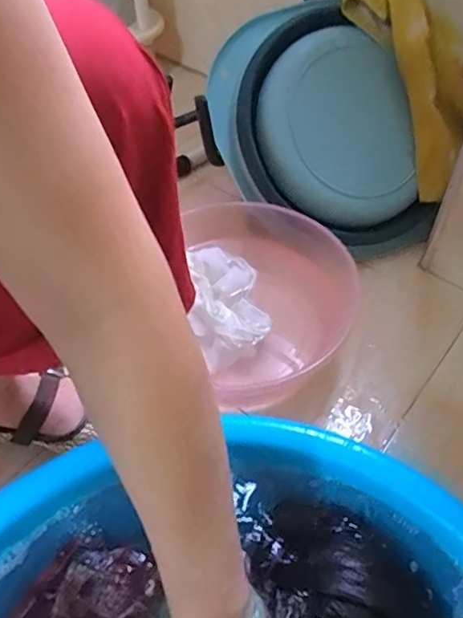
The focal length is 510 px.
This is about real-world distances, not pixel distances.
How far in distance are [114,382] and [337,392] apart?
0.421 m

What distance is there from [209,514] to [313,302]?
0.421 meters

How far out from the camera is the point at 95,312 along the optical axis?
0.227m

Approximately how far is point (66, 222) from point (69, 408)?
0.406m

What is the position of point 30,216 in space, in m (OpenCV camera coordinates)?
(-0.077, -0.036, 0.196)

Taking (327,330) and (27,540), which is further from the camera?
(327,330)

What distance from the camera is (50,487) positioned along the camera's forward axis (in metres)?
0.404

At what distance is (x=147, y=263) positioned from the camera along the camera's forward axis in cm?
22.6

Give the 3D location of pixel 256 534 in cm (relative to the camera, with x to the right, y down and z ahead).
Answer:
(1.9, 17.1, 39.3)

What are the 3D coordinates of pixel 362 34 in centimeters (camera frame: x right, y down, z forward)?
(18.1, -38.1, 68.0)

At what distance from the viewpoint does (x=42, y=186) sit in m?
0.192

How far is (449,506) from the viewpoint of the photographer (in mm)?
371

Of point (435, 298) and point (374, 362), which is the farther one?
point (435, 298)

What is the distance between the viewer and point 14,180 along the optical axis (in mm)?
189

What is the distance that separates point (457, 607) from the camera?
35.0 cm

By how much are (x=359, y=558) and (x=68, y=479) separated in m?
0.224

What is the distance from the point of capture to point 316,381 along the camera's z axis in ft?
2.023

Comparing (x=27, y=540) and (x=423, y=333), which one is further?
(x=423, y=333)

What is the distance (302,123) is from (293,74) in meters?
0.077

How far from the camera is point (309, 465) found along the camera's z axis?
407 mm

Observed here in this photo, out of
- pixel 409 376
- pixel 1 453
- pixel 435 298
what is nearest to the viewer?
pixel 1 453

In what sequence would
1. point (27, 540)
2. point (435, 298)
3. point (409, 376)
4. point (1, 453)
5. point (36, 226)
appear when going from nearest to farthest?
point (36, 226) < point (27, 540) < point (1, 453) < point (409, 376) < point (435, 298)

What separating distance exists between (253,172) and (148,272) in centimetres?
49.1
